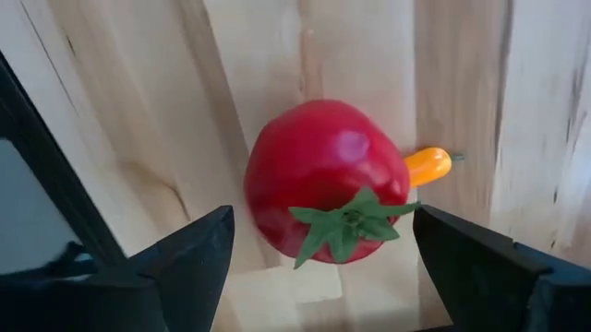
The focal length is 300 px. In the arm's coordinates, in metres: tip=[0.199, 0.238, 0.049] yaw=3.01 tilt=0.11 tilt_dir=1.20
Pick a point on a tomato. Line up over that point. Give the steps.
Tomato: at (325, 161)
Where the gripper would land: (329, 218)
Error right in the image ~ -0.002 m
Error up in the image ~ 0.023 m
Image right, in the arm's axes = (cos(yaw), sin(yaw)) = (cos(3.01), sin(3.01)) = (-0.991, 0.131)
Image up, in the arm's axes = (-sin(yaw), cos(yaw)) = (-0.131, -0.991)
Move = error right * image right + error up * image up = -0.002 * (-0.991, 0.131) + 0.023 * (-0.131, -0.991) = (-0.001, -0.023) m
New position = tip + move = (0.199, 0.238) + (-0.001, -0.023) = (0.198, 0.215) m
Length of the move = sqrt((-0.001)**2 + (-0.023)**2) = 0.023 m
Lined up before moving (within 0.02 m)? 0.023 >= 0.02, so no
